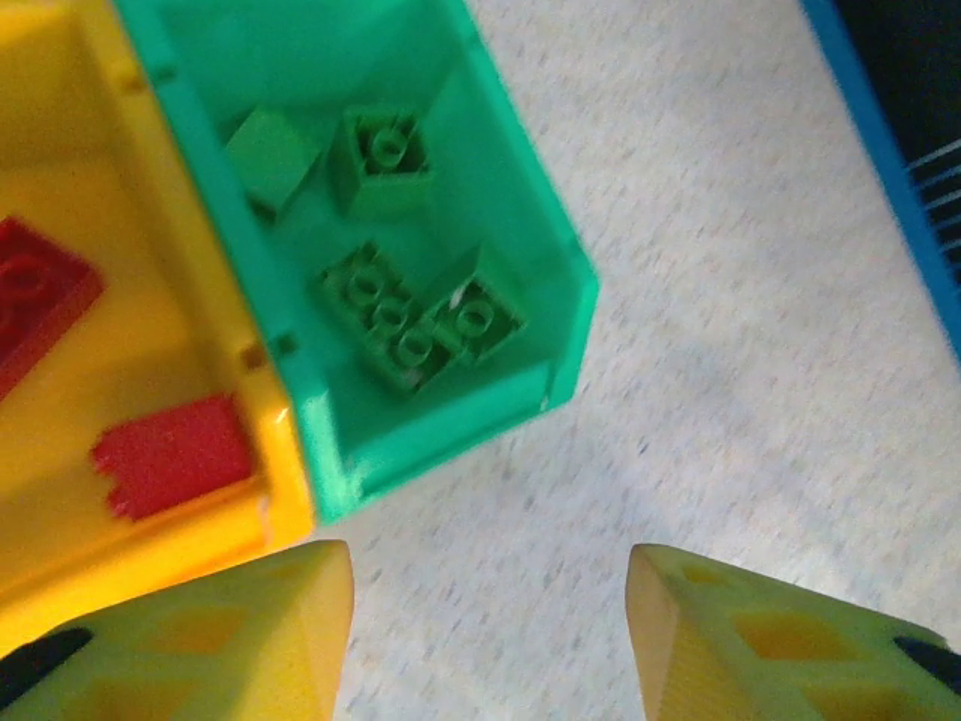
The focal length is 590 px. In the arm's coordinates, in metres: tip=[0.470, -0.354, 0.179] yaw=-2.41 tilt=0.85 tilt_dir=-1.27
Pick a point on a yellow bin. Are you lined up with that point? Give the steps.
Yellow bin: pixel (95, 176)
Where the gripper would land if lowered straight down: (315, 545)
Gap right in the image ≈ -0.098 m
Gap up in the image ≈ 0.136 m
Image right, in the arm's axes = (cos(yaw), sin(yaw)) = (cos(-2.41), sin(-2.41)) = (-0.744, -0.668)
Image up, in the arm's axes = (-sin(yaw), cos(yaw)) = (0.668, -0.744)
Move = gap right × image right + gap up × image up = -0.098 × (-0.744, -0.668) + 0.136 × (0.668, -0.744) = (0.164, -0.036) m
Goal = tip + move = (0.470, -0.354) + (0.164, -0.036) = (0.634, -0.390) m
Distance to move = √(0.164² + (-0.036)²) = 0.168 m
Lined up (within 0.02 m)? 0.168 ≥ 0.02, so no
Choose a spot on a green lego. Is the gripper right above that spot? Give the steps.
Green lego: pixel (382, 173)
Where the gripper would land if lowered straight down: (315, 545)
Gap right in the image ≈ 0.008 m
Gap up in the image ≈ 0.148 m
Image right, in the arm's axes = (cos(yaw), sin(yaw)) = (cos(-2.41), sin(-2.41)) = (-0.744, -0.668)
Image up, in the arm's axes = (-sin(yaw), cos(yaw)) = (0.668, -0.744)
Move = gap right × image right + gap up × image up = 0.008 × (-0.744, -0.668) + 0.148 × (0.668, -0.744) = (0.093, -0.115) m
Goal = tip + move = (0.470, -0.354) + (0.093, -0.115) = (0.563, -0.469) m
Distance to move = √(0.093² + (-0.115)²) = 0.148 m
Lined up (within 0.02 m)? 0.148 ≥ 0.02, so no
